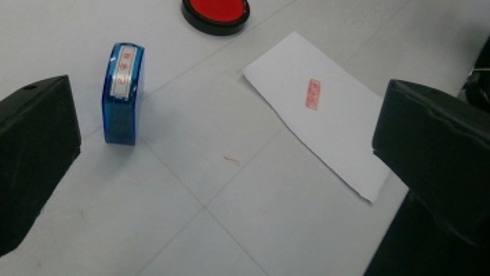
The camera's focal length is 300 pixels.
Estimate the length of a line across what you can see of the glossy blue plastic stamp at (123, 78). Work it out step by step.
Real size ≈ 6.5 cm
Endpoints: (116, 142), (128, 43)
Apparent size = √((128 - 116)² + (142 - 43)²) = 100 px
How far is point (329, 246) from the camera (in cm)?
20.1
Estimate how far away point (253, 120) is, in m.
0.241
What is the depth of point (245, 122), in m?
0.239
